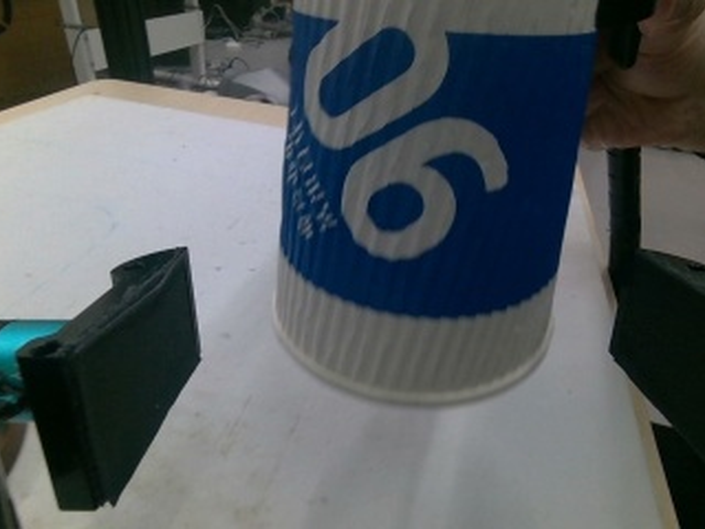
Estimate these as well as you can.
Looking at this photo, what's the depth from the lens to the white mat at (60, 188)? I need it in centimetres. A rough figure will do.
about 34 centimetres
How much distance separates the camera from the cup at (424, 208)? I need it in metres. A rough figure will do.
about 0.09 metres
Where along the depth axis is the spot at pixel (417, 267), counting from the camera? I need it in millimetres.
about 92 millimetres
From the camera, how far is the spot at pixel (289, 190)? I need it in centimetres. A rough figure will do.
about 10 centimetres
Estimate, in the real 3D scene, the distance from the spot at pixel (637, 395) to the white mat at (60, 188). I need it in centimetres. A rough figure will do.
about 38 centimetres
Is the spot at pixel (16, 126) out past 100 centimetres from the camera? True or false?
false
